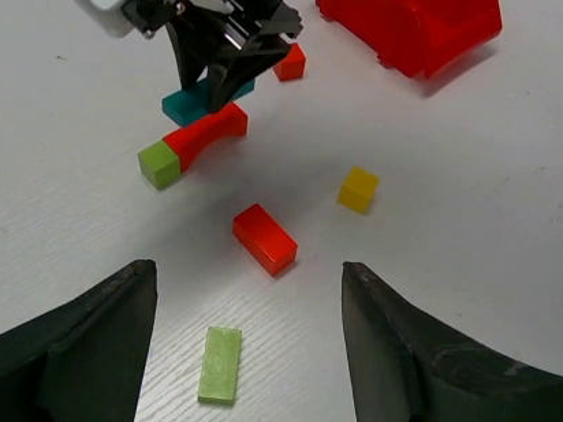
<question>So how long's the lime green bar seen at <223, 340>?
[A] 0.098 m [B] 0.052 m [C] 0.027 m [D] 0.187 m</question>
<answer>B</answer>
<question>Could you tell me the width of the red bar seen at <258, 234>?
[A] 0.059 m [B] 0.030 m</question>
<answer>B</answer>
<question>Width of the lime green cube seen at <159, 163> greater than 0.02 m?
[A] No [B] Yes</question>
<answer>B</answer>
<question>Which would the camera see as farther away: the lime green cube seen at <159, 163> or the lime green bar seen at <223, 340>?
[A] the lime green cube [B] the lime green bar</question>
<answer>A</answer>
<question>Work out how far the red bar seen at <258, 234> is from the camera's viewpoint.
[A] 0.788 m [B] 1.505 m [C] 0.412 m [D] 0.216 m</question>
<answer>C</answer>
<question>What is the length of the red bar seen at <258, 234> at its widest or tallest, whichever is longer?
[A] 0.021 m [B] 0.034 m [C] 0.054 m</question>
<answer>C</answer>
